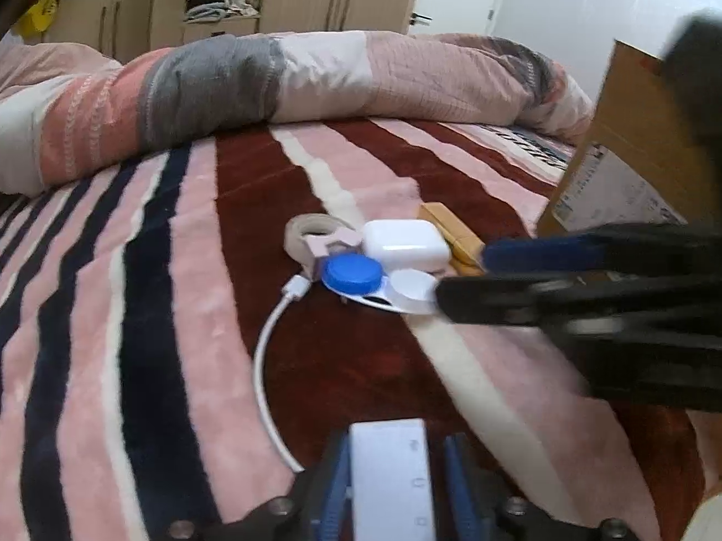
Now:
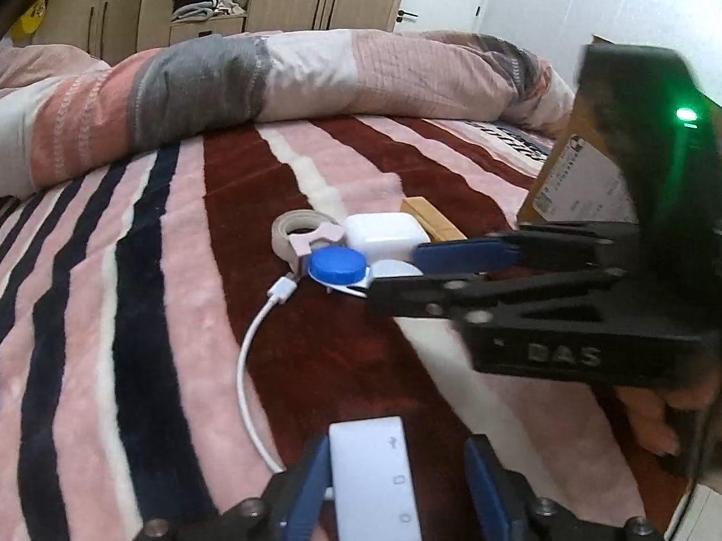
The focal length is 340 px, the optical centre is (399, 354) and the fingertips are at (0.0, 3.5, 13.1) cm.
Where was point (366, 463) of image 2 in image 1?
[386, 464]
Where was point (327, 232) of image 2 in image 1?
[344, 236]
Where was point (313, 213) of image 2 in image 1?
[328, 218]
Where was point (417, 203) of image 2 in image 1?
[435, 208]
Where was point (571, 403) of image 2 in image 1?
[591, 420]
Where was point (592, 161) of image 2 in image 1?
[613, 168]
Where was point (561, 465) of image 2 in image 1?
[579, 483]
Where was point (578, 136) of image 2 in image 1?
[600, 143]
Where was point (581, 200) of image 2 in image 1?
[601, 208]
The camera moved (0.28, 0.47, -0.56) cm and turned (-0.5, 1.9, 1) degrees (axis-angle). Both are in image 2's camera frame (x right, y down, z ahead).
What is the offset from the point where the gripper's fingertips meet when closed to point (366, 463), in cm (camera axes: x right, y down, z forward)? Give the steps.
In image 1: (386, 464)
Lens distortion: too large to triangulate
Depth ≈ 11.5 cm
Right of the camera = (x - centre x) × depth / focal length = (366 - 399) × 11.5 / 340 = -1.1 cm
Down from the camera = (y - centre y) × depth / focal length = (463 - 354) × 11.5 / 340 = 3.7 cm
Offset = (right, down, depth) - fingertips = (-1.1, 3.7, 11.5) - (0.0, 3.5, 13.1) = (-1.1, 0.2, -1.6) cm
Would closing now pinch that exact spot? yes
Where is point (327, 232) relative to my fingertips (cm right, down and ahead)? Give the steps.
In image 1: (344, 236)
Lens distortion: small
Corrected for the turn = (344, 236) rotated by (0.5, -1.9, -1) degrees = (330, 233)
Shift in x = 330 - 327 = 3 px, too small to triangulate
Depth ≈ 18.3 cm
Right of the camera ≈ -4.1 cm
Down from the camera ≈ -7.0 cm
Offset = (right, down, depth) - fingertips = (-4.1, -7.0, 18.3) - (0.0, 3.5, 13.1) = (-4.1, -10.5, 5.2) cm
Would closing now pinch that exact spot? no
